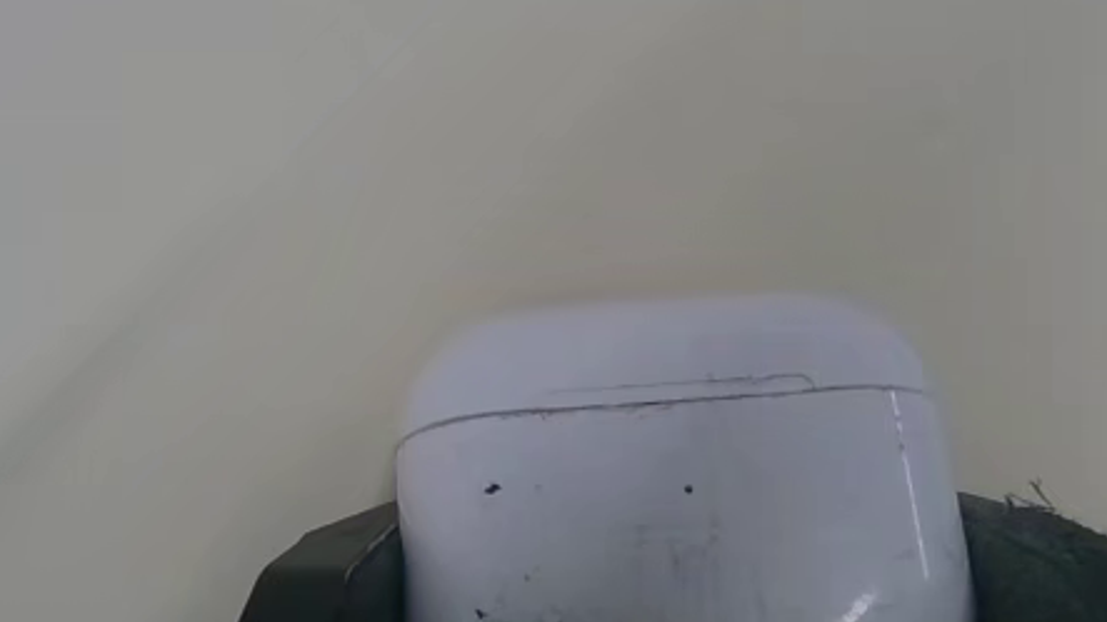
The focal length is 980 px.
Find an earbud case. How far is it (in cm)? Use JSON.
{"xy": [683, 533], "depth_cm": 8.1}
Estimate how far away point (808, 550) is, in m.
0.08
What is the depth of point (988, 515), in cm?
8.8
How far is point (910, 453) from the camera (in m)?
0.09
